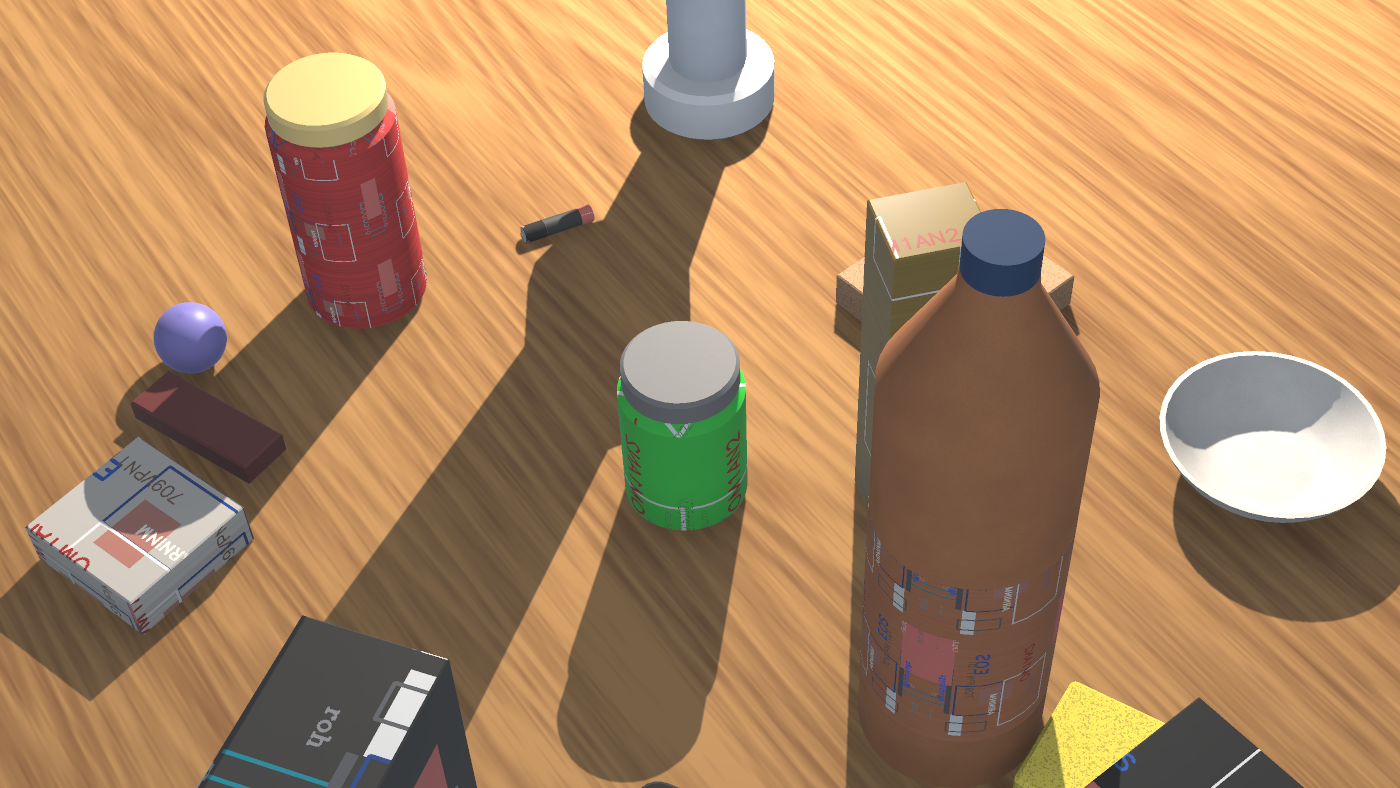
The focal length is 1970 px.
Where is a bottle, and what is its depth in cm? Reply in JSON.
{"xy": [972, 512], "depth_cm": 76.7}
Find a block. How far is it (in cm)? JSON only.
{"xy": [208, 426], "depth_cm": 106.4}
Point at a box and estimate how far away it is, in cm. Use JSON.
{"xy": [140, 534], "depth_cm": 99.9}
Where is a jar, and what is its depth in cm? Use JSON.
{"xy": [683, 425], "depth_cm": 96.3}
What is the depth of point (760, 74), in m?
1.219
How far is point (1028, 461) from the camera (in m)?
0.747
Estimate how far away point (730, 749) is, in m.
0.936
